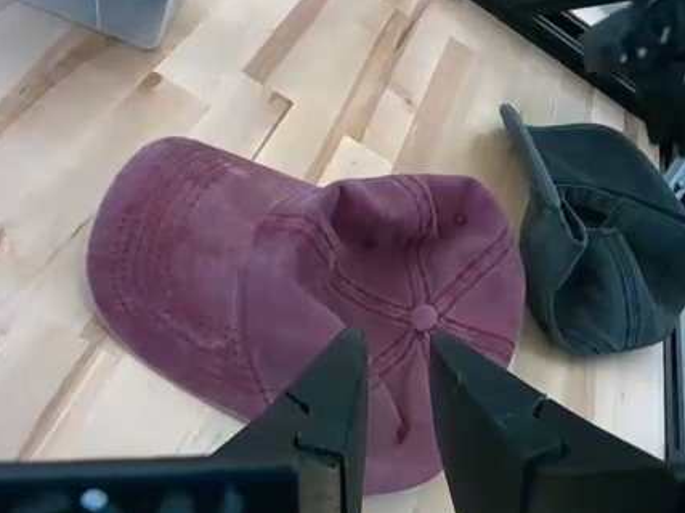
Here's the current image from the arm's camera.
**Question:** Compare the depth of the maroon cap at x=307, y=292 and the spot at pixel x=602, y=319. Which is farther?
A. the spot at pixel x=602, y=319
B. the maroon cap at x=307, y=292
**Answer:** A

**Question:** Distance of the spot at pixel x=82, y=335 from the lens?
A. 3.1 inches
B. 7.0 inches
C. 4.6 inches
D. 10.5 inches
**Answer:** D

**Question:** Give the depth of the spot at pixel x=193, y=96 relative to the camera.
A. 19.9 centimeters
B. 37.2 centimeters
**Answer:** B

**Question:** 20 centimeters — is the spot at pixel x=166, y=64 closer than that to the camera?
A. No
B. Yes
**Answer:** A

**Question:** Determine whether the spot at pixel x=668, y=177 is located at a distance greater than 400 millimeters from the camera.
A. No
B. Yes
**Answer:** B

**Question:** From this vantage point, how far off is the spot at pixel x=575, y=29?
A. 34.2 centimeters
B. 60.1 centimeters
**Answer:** B

